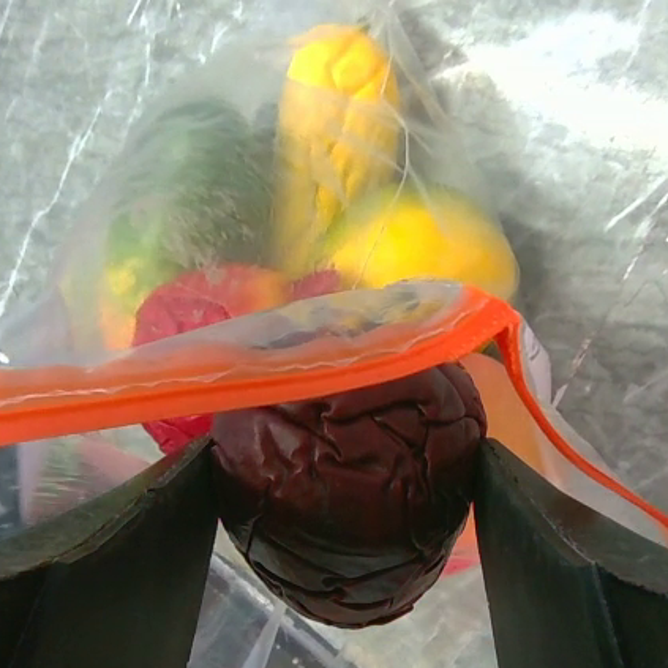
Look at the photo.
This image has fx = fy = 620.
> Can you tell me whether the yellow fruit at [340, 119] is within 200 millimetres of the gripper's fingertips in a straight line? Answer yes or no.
Yes
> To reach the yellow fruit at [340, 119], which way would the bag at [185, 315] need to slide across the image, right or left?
Right
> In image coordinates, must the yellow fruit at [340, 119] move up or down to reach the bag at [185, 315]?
Down
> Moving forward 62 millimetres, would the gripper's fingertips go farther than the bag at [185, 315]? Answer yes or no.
Yes
